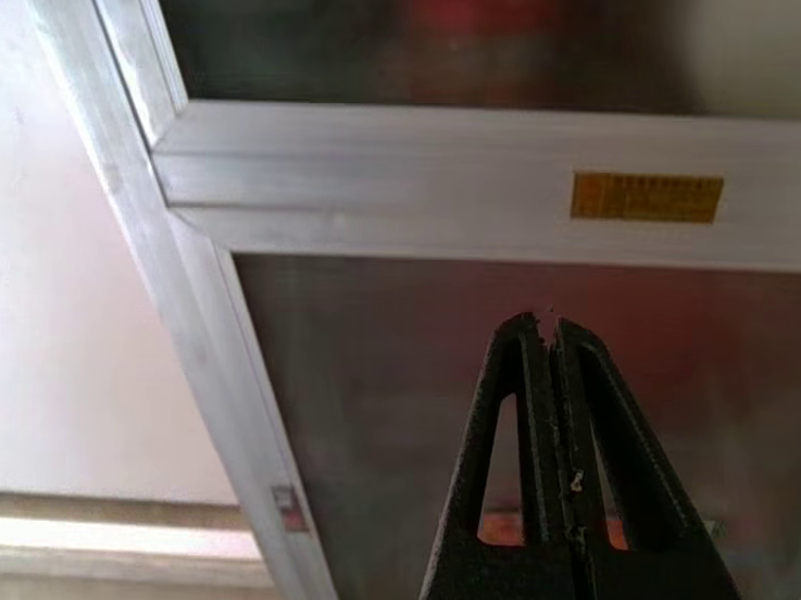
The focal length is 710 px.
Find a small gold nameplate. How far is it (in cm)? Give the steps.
Pixel: (647, 197)
Opposite edges: (572, 195), (720, 200)
Size in pixels = sqrt((720 - 572)^2 + (200 - 195)^2) = 148 px
True size: about 9.3 cm
Distance from the camera = focal length * true size / size in pixels = 710 * 9.3 / 148 = 44.6 cm
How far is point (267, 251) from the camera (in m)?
0.496
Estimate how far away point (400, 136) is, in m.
0.428
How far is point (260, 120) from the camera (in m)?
0.425
